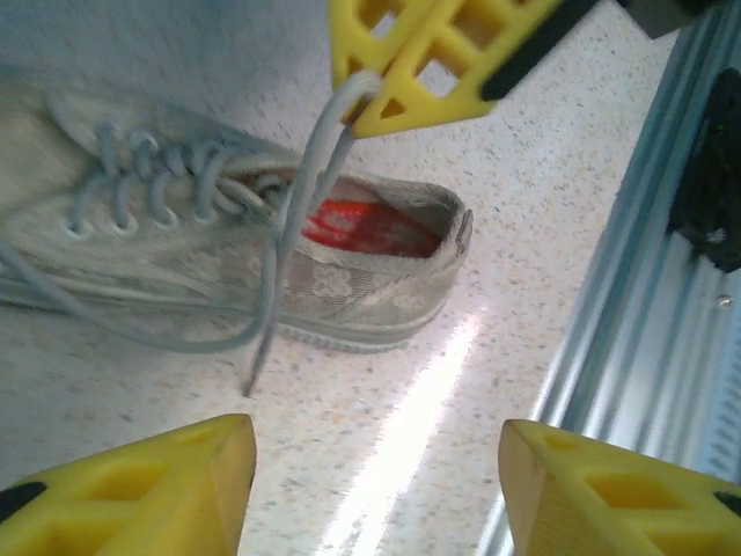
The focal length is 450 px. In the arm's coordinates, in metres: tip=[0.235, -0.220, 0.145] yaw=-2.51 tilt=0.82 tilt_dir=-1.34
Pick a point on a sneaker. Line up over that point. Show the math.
Sneaker: pixel (142, 205)
Spot straight below the gripper: (270, 417)
Offset right in the picture ≈ -0.061 m
Offset up in the picture ≈ 0.079 m
Picture right, in the arm's axes = (cos(yaw), sin(yaw)) = (cos(-2.51), sin(-2.51)) = (-0.807, -0.590)
Picture up, in the arm's axes = (-sin(yaw), cos(yaw)) = (0.590, -0.807)
Move = offset right * picture right + offset up * picture up = -0.061 * (-0.807, -0.590) + 0.079 * (0.590, -0.807) = (0.096, -0.028) m
Target = tip + move = (0.235, -0.220) + (0.096, -0.028) = (0.331, -0.248) m
Distance to move = sqrt(0.096^2 + (-0.028)^2) = 0.100 m
Already lined up (within 0.02 m)? 0.100 >= 0.02, so no
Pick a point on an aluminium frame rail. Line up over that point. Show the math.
Aluminium frame rail: pixel (644, 377)
Spot straight below the gripper: (270, 417)
Offset right in the picture ≈ 0.251 m
Offset up in the picture ≈ 0.023 m
Picture right, in the arm's axes = (cos(yaw), sin(yaw)) = (cos(-2.51), sin(-2.51)) = (-0.807, -0.590)
Picture up, in the arm's axes = (-sin(yaw), cos(yaw)) = (0.590, -0.807)
Move = offset right * picture right + offset up * picture up = 0.251 * (-0.807, -0.590) + 0.023 * (0.590, -0.807) = (-0.189, -0.167) m
Target = tip + move = (0.235, -0.220) + (-0.189, -0.167) = (0.046, -0.387) m
Distance to move = sqrt((-0.189)^2 + (-0.167)^2) = 0.252 m
Already lined up (within 0.02 m)? 0.252 >= 0.02, so no
